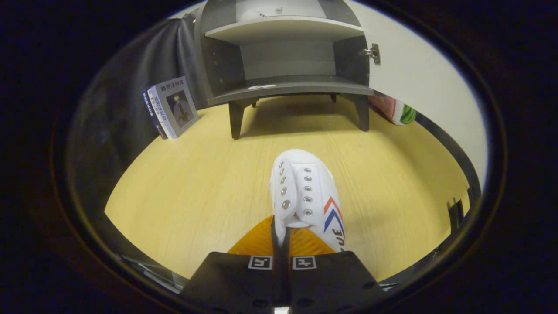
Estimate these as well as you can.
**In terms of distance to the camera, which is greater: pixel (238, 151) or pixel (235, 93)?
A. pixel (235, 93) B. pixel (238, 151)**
B.

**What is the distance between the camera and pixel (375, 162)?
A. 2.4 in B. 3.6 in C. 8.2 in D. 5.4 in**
C.

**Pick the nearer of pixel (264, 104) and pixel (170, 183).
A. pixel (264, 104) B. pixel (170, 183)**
B.

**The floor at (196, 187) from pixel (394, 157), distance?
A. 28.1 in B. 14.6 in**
B.

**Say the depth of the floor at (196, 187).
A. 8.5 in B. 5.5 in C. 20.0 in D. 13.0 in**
A.

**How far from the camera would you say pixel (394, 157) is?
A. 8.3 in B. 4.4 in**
A.

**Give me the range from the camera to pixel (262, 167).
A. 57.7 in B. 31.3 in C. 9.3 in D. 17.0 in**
C.

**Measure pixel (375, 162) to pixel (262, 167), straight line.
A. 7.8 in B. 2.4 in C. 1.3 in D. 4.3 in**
A.

